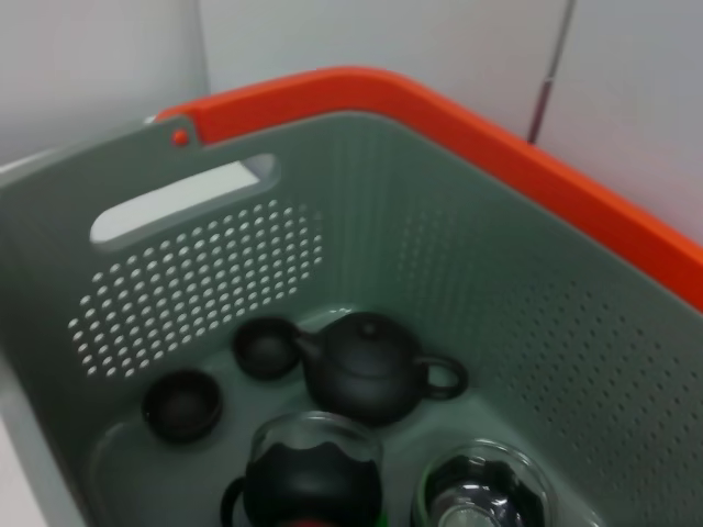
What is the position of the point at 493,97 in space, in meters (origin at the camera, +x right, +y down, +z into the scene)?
(0.078, -0.096, 0.383)

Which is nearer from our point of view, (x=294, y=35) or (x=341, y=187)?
(x=341, y=187)

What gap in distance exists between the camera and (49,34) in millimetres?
627

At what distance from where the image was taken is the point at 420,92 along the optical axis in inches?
14.88

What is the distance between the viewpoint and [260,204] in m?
0.417

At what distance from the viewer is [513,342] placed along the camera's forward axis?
1.311 feet

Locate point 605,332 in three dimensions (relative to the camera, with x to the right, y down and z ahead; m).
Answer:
(0.127, 0.035, 0.344)

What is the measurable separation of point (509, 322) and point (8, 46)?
0.521m

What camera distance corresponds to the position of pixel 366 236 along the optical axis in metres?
0.459

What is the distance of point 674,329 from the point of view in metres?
0.313

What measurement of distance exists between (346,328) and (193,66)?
43.3 centimetres

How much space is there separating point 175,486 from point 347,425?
0.110 meters

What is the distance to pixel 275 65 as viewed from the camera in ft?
1.993

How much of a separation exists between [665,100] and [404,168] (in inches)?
6.01

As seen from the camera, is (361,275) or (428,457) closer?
(428,457)

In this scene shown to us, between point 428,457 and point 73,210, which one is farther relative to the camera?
point 428,457

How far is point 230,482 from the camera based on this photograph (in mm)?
399
